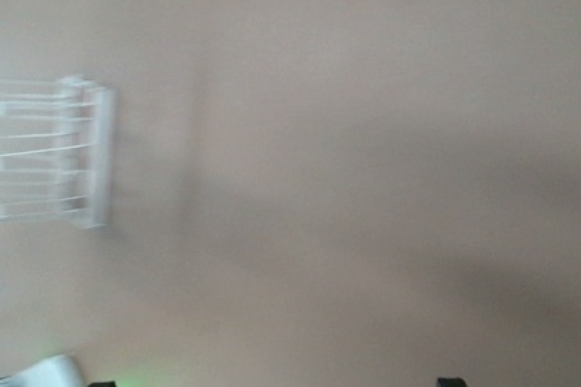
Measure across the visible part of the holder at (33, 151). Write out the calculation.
Real size ≈ 25.6 cm
Opposite edges: (45, 80), (45, 219)
Size in pixels = 219 − 80 = 139 px
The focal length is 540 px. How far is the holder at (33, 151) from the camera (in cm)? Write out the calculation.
Distance = focal length × real size / size in pixels = 540 × 25.6 / 139 = 99.5 cm
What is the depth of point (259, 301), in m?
0.650
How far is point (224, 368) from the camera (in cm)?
70.5
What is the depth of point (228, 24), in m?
0.651
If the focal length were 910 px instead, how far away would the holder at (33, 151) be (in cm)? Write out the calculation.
Distance = focal length × real size / size in pixels = 910 × 25.6 / 139 = 167.6 cm
